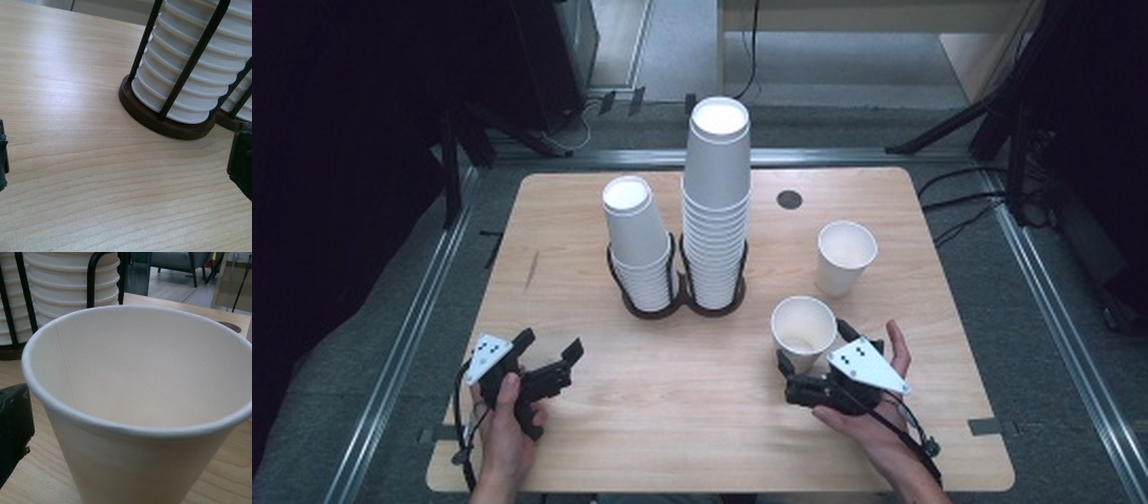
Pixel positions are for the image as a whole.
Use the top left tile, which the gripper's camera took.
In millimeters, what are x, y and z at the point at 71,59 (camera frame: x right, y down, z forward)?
(-68, -84, 286)

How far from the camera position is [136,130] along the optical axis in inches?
8.62

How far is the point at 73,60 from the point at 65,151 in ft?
0.51

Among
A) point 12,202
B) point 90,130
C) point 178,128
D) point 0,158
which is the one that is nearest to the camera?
point 0,158

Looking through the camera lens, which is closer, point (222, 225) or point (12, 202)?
point (12, 202)

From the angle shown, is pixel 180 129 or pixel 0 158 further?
pixel 180 129

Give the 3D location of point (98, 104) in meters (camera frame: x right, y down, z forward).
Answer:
(-0.028, -0.022, 0.231)

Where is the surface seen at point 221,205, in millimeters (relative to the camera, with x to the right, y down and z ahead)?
(71, 60, 185)

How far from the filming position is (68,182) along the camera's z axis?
0.15m

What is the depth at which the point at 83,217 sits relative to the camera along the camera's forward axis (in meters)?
0.14

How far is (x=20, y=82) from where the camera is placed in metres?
0.21

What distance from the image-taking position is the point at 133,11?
1683mm

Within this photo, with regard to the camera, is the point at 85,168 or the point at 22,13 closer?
the point at 85,168

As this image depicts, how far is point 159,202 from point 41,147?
3.64 inches

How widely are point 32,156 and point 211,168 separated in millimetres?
154

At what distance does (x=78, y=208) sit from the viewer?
0.455 ft

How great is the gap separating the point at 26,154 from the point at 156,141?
0.380 ft

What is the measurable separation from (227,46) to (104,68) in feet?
0.50

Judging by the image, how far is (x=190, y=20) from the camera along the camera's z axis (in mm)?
179

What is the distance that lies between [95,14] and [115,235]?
1681 mm

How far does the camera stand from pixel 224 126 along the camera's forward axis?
280 mm

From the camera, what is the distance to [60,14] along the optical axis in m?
0.41

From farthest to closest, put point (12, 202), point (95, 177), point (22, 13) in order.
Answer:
point (22, 13)
point (95, 177)
point (12, 202)
